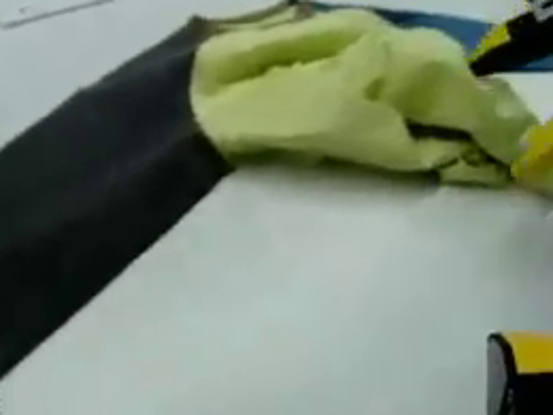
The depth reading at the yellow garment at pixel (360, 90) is 27cm.
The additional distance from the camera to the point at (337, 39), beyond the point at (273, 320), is 13cm.
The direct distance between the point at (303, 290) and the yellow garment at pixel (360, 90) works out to 13cm.
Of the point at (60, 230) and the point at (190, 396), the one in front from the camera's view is the point at (190, 396).
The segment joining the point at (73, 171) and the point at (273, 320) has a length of 15cm.
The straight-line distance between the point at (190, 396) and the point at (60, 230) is 11cm.
